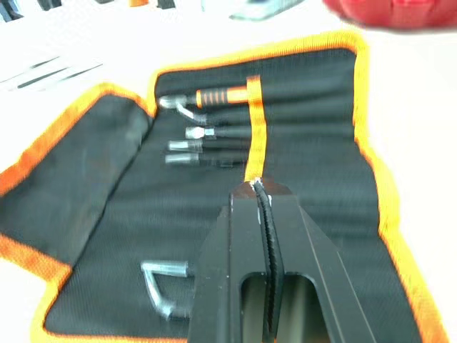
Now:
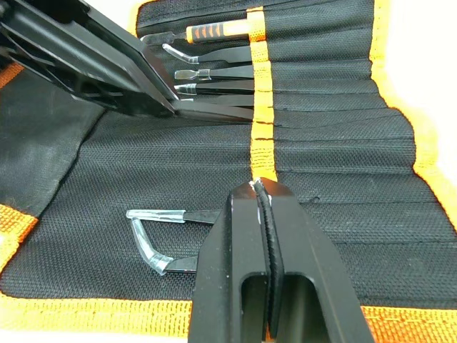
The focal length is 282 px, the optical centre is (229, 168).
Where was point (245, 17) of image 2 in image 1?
[245, 85]
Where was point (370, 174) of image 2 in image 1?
[341, 236]
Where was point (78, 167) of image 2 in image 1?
[104, 223]
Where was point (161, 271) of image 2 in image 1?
[166, 317]
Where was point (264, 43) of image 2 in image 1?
[261, 107]
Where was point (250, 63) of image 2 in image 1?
[249, 125]
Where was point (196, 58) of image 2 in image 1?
[204, 120]
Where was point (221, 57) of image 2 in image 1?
[224, 119]
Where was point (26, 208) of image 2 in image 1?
[64, 259]
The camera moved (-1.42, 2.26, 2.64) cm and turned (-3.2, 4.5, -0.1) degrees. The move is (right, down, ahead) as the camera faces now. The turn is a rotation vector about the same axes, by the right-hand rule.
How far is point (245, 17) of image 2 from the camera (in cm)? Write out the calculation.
In image 1: (245, 85)
Lens distortion: small
Without the rotation = (245, 85) rotated by (3.2, -4.5, 0.1) degrees = (223, 68)
Shift in y = 68 − 17 = 51 px
Pixels from centre = 68 − 168 = -100 px
Depth = (focal length × move down − pixels from centre × move ahead) ÷ shift = (282 × 2.26 − (-100) × 2.64) ÷ 51 = (637.32 − (-264)) ÷ 51 = 901.32 ÷ 51 = 17.7 cm
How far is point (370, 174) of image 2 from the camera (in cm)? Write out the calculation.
In image 1: (341, 236)
Lens distortion: small
Without the rotation = (341, 236) rotated by (3.2, -4.5, 0.1) degrees = (315, 218)
Shift in x = 315 − 370 = -55 px
Pixels from centre = 315 − 229 = 86 px
Depth = (focal length × move right − pixels from centre × move ahead) ÷ shift = (282 × (-1.42) − 86 × 2.64) ÷ (-55) = (-400.44 − 227.04) ÷ (-55) = -627.48 ÷ (-55) = 11.4 cm
